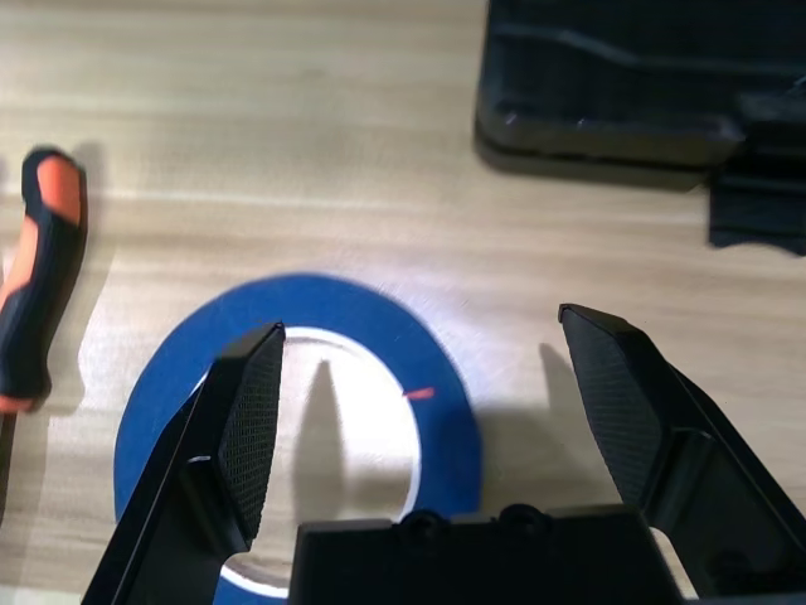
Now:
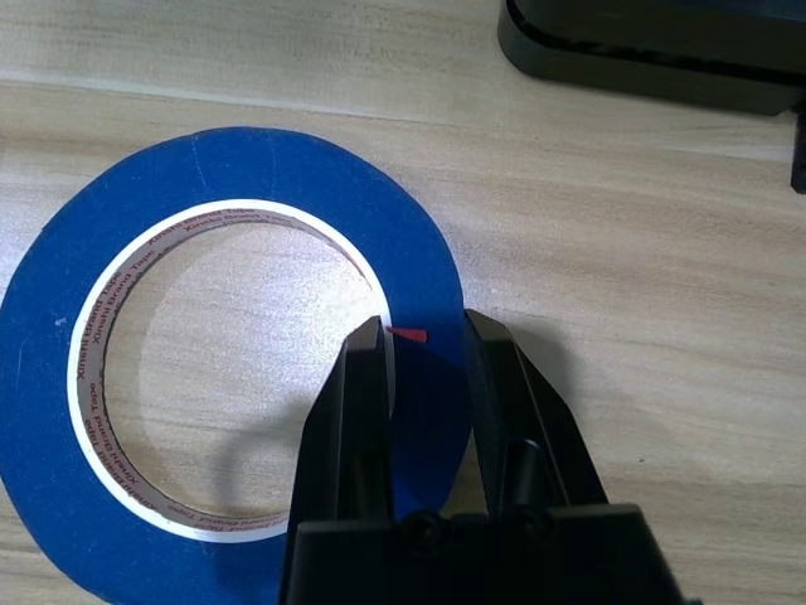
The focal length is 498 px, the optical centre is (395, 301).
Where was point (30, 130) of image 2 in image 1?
[134, 230]
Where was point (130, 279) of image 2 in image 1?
moved
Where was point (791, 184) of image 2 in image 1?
[709, 241]
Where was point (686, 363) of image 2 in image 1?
hidden
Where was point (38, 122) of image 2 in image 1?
[139, 225]
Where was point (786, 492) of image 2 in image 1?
hidden
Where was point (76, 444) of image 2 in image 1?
hidden
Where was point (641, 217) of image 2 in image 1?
[591, 272]
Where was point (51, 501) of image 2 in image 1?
hidden
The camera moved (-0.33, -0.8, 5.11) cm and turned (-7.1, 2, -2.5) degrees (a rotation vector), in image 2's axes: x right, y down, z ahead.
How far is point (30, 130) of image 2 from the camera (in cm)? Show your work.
Match in image 1: (134, 230)
Lens distortion: small
With the camera's turn undone = (134, 230) rotated by (7.1, -2, 2.5) degrees = (109, 151)
Shift in x = 109 - 30 = 79 px
Pixels from centre = 109 - 395 = -286 px
Depth = (focal length · move right - pixels from centre · move ahead) / shift = (498 · (-0.33) - (-286) · 5.11) / 79 = (-164.34 - (-1461.46)) / 79 = 1297.12 / 79 = 16.4 cm
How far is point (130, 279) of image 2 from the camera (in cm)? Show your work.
Match in image 1: it moved, so can't triangulate
Depth ≈ 14.8 cm
